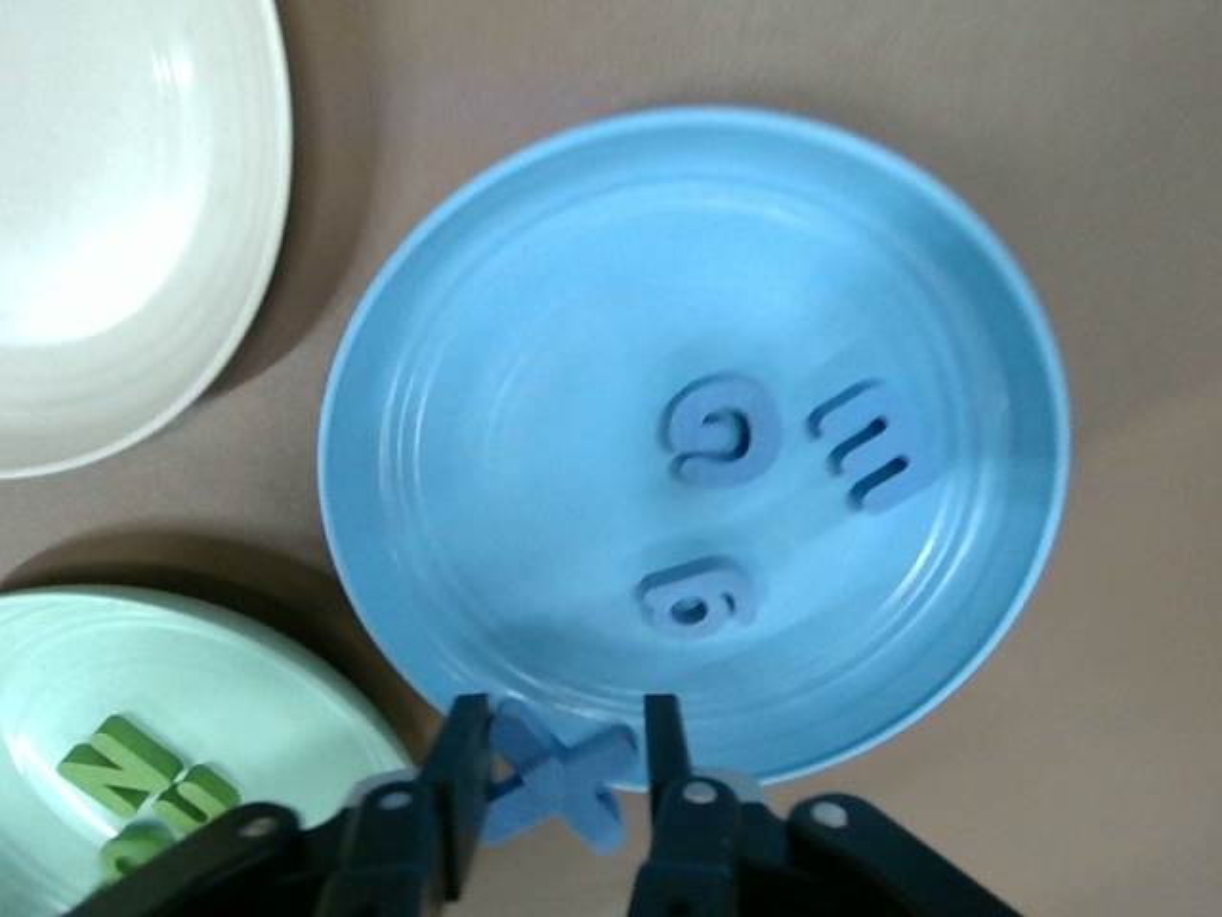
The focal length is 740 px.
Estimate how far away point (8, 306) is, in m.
0.201
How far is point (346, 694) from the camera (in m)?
0.232
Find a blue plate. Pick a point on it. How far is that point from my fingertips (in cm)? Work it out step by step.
Where the fingertips would meet: at (566, 730), depth ≈ 16.4 cm
Blue plate: at (478, 383), depth ≈ 20.2 cm
Ahead = object depth - fingertip depth = 20.2 - 16.4 = 3.8 cm
Right of the fingertips ≈ -2.7 cm
Down from the fingertips ≈ -8.1 cm
Distance = sqrt(ahead^2 + right^2 + down^2) = sqrt(3.8^2 + (-2.7)^2 + (-8.1)^2) = 9.3 cm
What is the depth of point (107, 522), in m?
0.231
